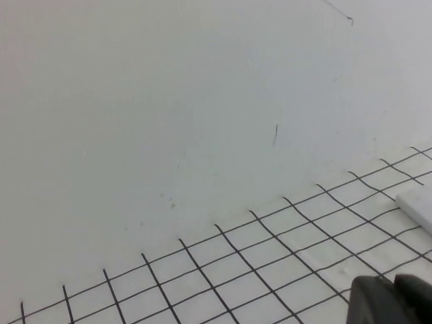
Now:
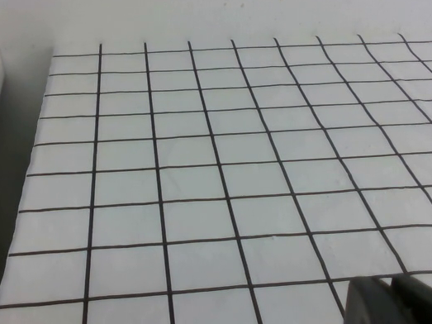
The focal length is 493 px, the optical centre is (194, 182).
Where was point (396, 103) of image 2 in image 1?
[302, 281]
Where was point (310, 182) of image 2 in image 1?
out of view
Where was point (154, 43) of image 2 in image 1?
[73, 283]
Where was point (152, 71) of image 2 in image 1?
[76, 320]
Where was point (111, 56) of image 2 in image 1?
[34, 315]
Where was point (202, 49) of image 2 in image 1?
[119, 275]
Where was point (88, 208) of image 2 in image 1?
out of view
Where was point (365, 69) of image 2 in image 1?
[266, 247]
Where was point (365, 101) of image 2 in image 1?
[275, 287]
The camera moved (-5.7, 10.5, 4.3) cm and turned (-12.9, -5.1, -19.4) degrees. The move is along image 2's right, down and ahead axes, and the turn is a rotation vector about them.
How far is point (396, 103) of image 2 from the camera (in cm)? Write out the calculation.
Match in image 1: (302, 281)
Lens distortion: small
Corrected for the turn = (302, 281) rotated by (12.9, 5.1, 19.4) degrees = (324, 209)
Shift in y = 209 - 103 = 106 px
Pixels from centre = 209 - 182 = 27 px
Depth = (focal length × move down - pixels from centre × move ahead) / shift = (493 × 10.5 - 27 × 4.3) / 106 = (5176.5 - 116.1) / 106 = 5060.4 / 106 = 47.7 cm
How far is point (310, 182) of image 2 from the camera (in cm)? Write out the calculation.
Match in image 1: out of view, so can't triangulate
Estimated depth ≈ 39.1 cm
